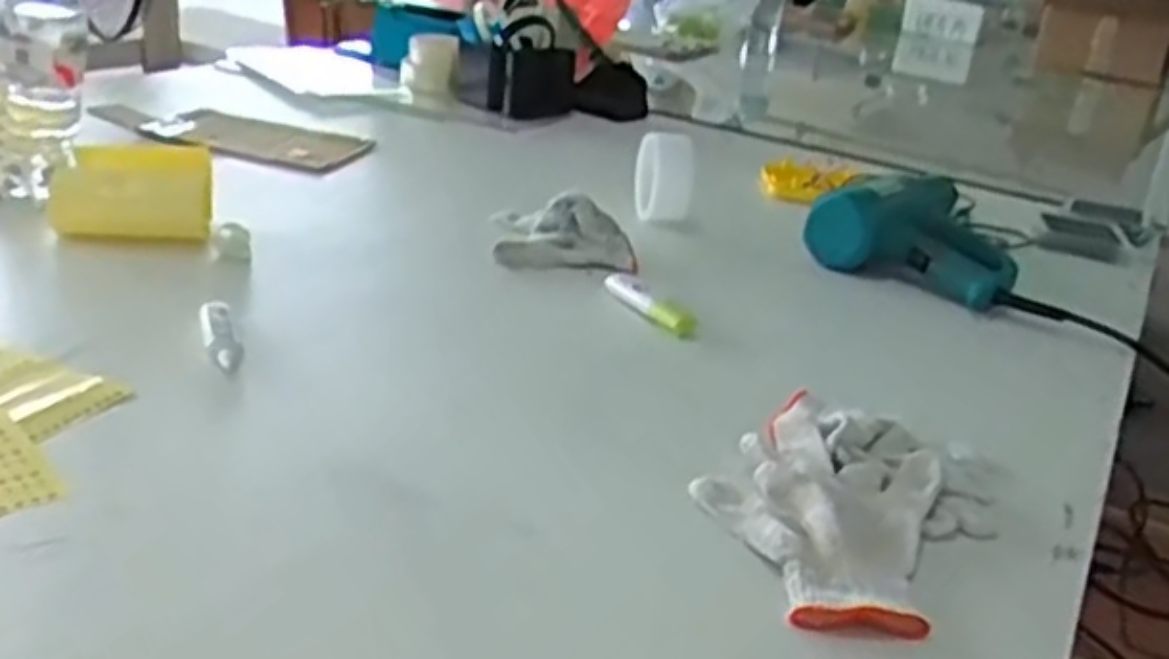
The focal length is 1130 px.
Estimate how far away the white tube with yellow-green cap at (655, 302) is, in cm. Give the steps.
Edge pixels: (607, 276), (693, 334)
Physical size ≈ 8.5 cm
Apparent size = √((693 − 607)² + (334 − 276)²) = 104 px
Distance from the camera = focal length × physical size / apparent size = 1130 × 8.5 / 104 = 92.4 cm
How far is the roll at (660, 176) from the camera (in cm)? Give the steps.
Edge pixels: (664, 131), (664, 222)
Physical size ≈ 9.3 cm
Apparent size = 222 − 131 = 91 px
Distance from the camera = focal length × physical size / apparent size = 1130 × 9.3 / 91 = 115.5 cm
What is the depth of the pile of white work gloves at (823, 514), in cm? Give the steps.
Edge pixels: (745, 433), (926, 636)
Physical size ≈ 15.9 cm
Apparent size = √((926 − 745)² + (636 − 433)²) = 272 px
Distance from the camera = focal length × physical size / apparent size = 1130 × 15.9 / 272 = 66.1 cm
